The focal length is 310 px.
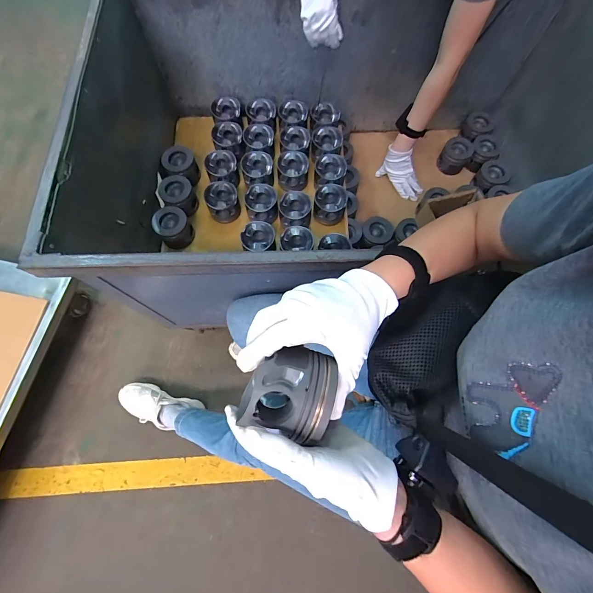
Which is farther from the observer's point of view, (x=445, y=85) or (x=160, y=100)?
(x=160, y=100)

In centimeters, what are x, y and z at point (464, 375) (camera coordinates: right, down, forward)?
(16.0, 7.5, 29.6)

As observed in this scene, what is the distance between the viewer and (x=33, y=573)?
85.1 centimetres

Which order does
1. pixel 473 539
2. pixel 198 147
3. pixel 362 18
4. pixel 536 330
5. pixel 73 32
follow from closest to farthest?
pixel 536 330, pixel 473 539, pixel 362 18, pixel 198 147, pixel 73 32

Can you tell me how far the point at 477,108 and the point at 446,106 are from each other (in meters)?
0.107

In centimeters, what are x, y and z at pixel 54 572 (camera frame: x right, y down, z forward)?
(-67.0, 76.5, 86.2)

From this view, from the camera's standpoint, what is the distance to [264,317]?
295mm

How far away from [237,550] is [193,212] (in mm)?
1083

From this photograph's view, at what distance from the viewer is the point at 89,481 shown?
94.3cm

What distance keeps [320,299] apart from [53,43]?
2.015m

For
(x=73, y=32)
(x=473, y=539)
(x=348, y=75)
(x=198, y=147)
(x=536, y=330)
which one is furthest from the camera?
(x=73, y=32)

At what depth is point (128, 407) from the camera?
930 millimetres

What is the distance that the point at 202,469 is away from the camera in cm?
95.7

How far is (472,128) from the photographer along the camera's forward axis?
101.4cm

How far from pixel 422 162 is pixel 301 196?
1.641 ft

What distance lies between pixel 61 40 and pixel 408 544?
7.105 ft

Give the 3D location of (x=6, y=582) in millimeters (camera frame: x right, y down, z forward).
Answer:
(-784, 772, 839)

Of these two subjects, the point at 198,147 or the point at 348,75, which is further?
the point at 198,147

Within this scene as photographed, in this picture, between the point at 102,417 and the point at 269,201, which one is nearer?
the point at 269,201

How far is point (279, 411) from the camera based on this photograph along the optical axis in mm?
296

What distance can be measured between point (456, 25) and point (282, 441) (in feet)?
2.854

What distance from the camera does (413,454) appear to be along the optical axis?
11.56 inches

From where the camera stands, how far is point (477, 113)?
1.018 meters
